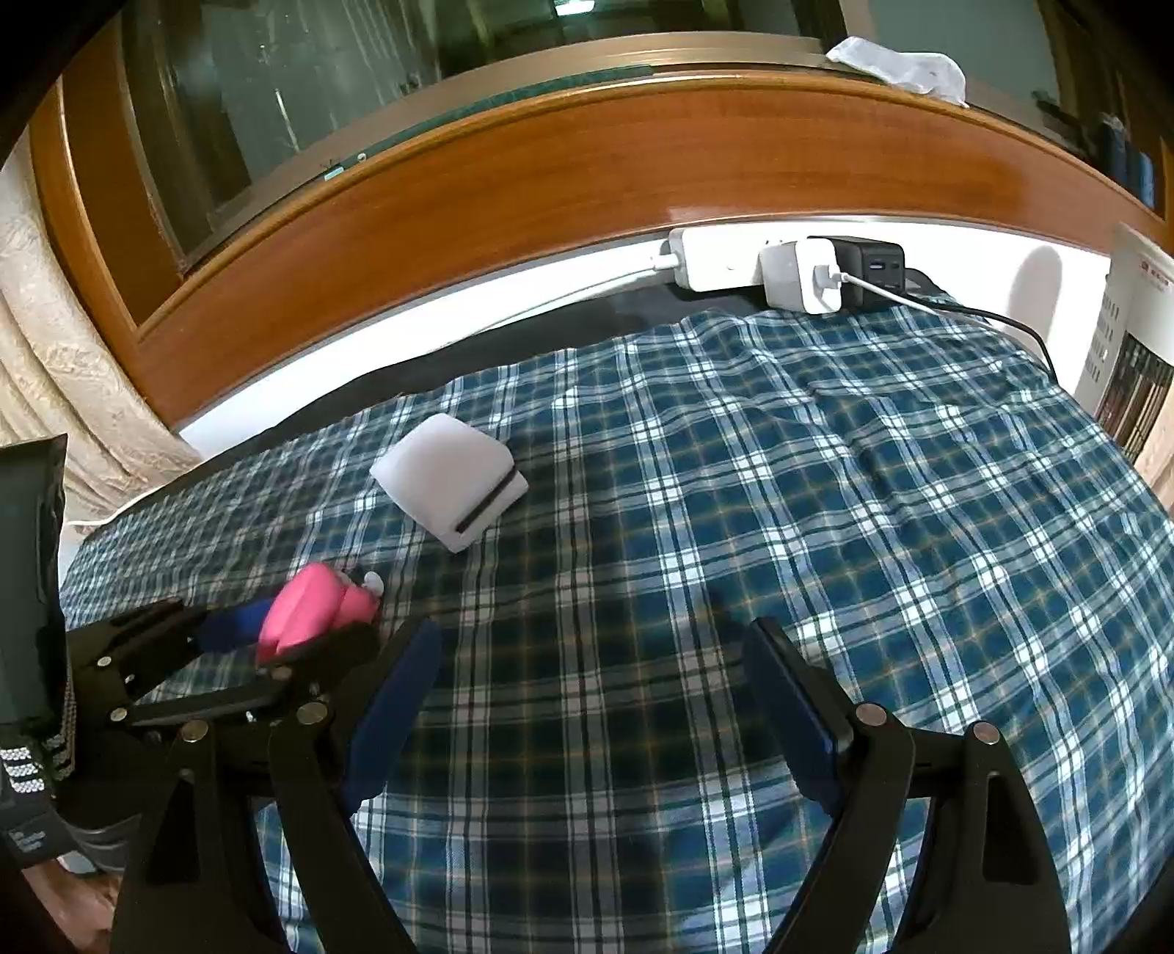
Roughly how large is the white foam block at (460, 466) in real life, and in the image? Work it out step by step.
Physical size ≈ 4.7 cm
Opposite edges: (410, 516), (490, 437)
Size in pixels = √((490 − 410)² + (516 − 437)²) = 112 px
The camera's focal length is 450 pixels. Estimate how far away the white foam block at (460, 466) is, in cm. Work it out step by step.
Distance = focal length × physical size / size in pixels = 450 × 4.7 / 112 = 18.9 cm
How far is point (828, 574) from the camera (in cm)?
13.5
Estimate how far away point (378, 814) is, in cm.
11.1
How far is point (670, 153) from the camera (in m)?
0.225
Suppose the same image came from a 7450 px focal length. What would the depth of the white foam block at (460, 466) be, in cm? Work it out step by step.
Distance = focal length × physical size / size in pixels = 7450 × 4.7 / 112 = 312.6 cm
